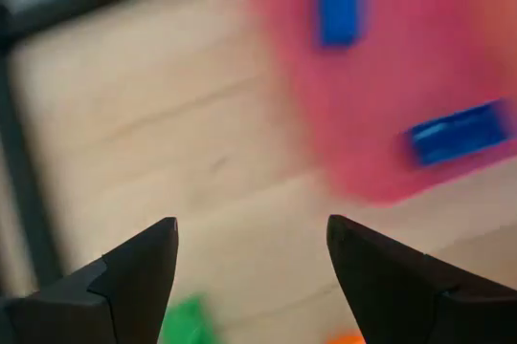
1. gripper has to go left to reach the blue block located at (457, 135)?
nope
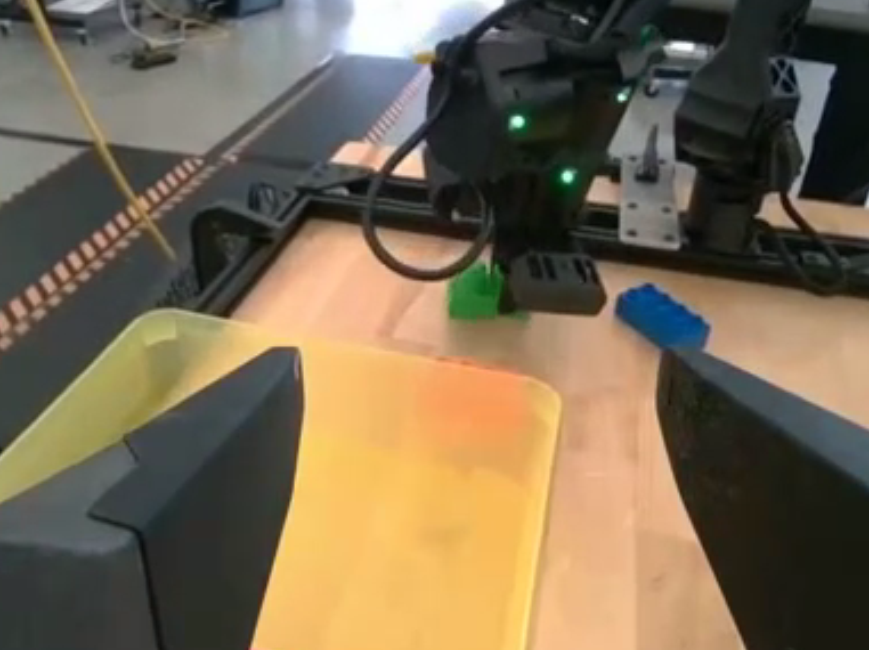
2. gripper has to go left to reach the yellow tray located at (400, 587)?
yep
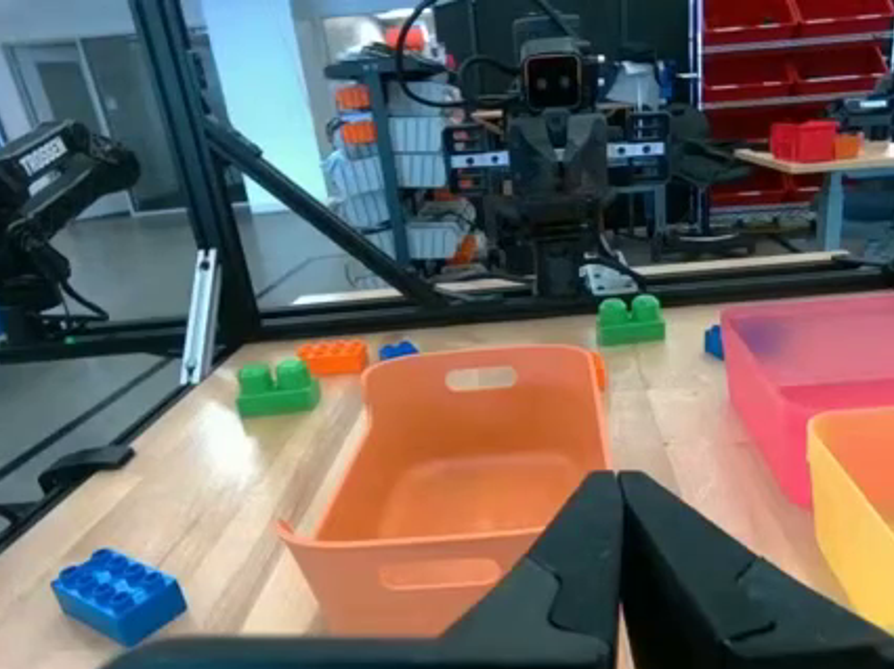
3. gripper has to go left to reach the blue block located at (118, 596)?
yep
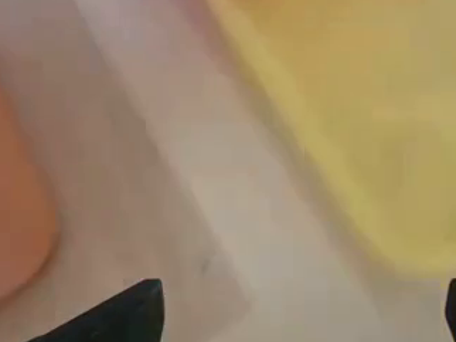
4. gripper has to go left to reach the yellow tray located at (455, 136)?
nope
